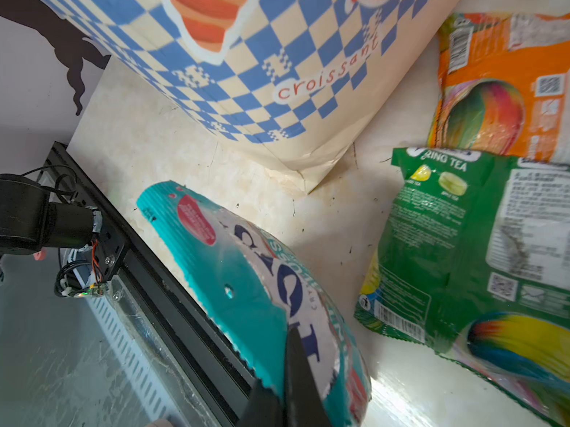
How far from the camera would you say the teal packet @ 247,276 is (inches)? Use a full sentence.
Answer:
In this image, the depth of the teal packet @ 247,276 is roughly 3.5 inches.
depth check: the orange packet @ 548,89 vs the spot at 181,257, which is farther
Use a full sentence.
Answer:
Of the orange packet @ 548,89 and the spot at 181,257, the one sitting further away is the orange packet @ 548,89.
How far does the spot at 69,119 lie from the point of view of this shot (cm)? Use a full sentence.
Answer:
In camera coordinates, the spot at 69,119 has a depth of 57.2 centimeters.
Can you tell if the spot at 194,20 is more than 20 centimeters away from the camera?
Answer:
no
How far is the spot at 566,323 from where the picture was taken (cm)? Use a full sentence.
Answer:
From the lens, the spot at 566,323 is about 12.3 centimeters away.
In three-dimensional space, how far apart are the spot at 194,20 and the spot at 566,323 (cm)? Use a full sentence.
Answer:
The real-world distance between the spot at 194,20 and the spot at 566,323 is approximately 21.1 centimeters.
